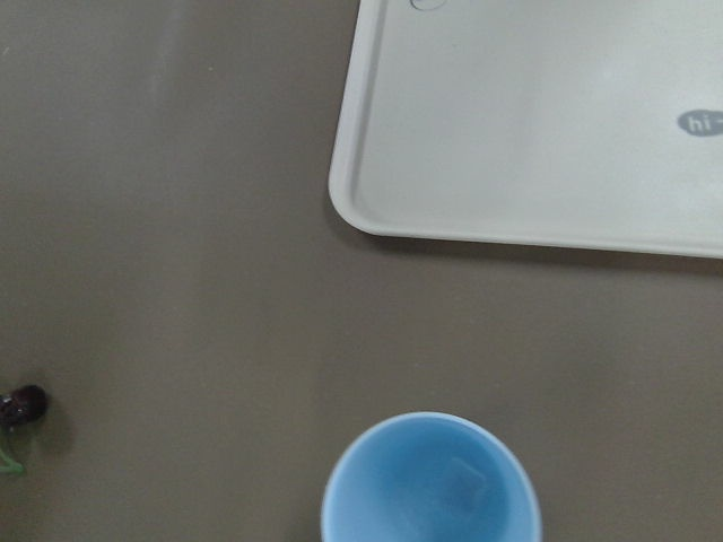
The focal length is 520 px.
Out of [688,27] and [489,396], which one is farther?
[688,27]

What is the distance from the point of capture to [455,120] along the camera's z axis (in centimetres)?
31.3

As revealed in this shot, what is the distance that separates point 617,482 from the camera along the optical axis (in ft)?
0.811

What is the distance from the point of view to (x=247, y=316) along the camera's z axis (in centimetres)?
30.9

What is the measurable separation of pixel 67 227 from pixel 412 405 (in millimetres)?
260

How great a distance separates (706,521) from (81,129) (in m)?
0.439

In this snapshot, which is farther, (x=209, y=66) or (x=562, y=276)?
(x=209, y=66)

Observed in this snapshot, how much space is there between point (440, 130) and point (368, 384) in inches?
6.11

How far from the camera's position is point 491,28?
324mm

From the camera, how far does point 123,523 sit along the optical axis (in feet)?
0.959

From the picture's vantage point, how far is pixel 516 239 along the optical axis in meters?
0.280

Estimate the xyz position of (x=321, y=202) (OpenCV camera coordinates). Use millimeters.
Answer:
(-25, -41, 318)

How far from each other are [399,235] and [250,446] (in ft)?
0.472

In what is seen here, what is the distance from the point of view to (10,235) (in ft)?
1.191

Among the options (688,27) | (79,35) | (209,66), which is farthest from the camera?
(79,35)

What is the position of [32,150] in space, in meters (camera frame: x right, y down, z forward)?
(-0.240, -0.086, 0.379)

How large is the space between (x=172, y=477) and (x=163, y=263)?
0.128m

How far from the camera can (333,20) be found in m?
0.351

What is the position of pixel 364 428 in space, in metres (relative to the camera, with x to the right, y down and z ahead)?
(0.001, 0.085, 0.278)

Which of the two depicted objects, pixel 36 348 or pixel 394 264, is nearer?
pixel 394 264

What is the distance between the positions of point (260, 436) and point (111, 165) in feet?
0.700

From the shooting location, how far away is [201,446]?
29.5 cm

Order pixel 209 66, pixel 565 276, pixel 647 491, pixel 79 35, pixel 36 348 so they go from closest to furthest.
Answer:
1. pixel 647 491
2. pixel 565 276
3. pixel 36 348
4. pixel 209 66
5. pixel 79 35
